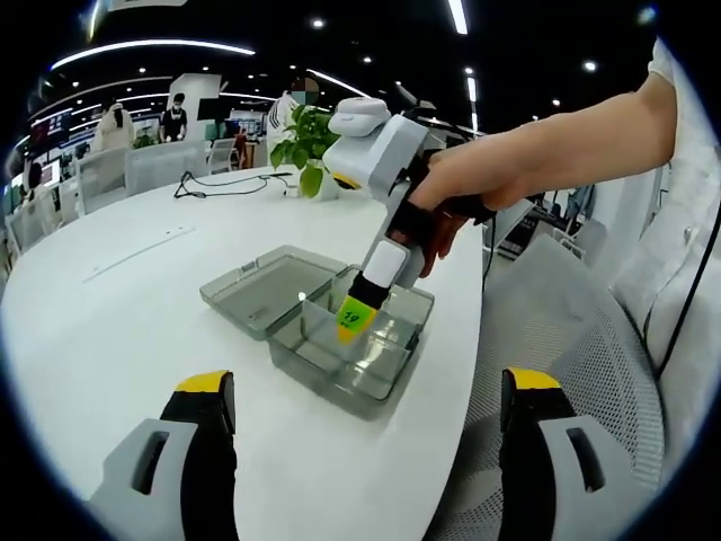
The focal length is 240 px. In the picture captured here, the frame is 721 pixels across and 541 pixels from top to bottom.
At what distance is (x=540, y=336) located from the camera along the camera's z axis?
8.47 inches

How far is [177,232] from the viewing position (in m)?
0.384

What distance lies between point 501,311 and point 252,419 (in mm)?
345

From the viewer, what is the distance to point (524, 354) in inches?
8.57

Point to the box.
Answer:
(326,366)

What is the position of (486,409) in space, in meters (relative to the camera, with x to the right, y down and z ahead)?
(0.126, 0.147, 0.193)

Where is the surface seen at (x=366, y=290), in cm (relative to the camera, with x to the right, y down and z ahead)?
(0.1, 1.5, 16.8)

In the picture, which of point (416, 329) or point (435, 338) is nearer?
point (416, 329)

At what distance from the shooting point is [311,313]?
0.734ft

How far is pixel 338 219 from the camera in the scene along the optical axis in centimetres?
58.3

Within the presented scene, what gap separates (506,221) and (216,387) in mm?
1516

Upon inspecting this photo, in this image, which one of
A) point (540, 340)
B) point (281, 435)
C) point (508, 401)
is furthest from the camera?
point (540, 340)

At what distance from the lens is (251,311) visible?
0.223m

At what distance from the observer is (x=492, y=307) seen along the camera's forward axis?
1.120 ft

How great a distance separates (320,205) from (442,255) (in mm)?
522

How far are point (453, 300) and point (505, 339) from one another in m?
0.113

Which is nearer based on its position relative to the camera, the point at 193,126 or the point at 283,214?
the point at 283,214

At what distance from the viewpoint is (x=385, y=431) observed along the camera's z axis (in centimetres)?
16.7
